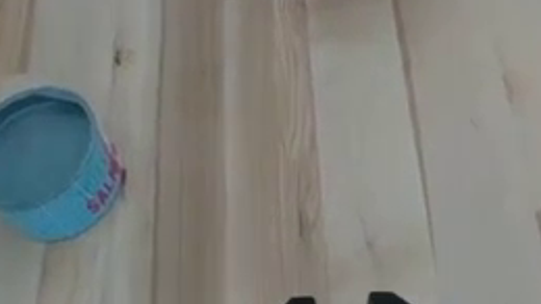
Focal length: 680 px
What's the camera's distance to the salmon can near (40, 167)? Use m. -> ~0.309 m
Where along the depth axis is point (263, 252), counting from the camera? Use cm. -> ~29.4 cm
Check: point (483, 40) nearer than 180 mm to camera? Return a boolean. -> False
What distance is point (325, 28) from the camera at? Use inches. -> ~13.9 in
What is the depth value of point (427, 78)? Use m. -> ~0.326 m
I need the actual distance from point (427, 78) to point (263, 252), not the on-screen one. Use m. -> ~0.116 m
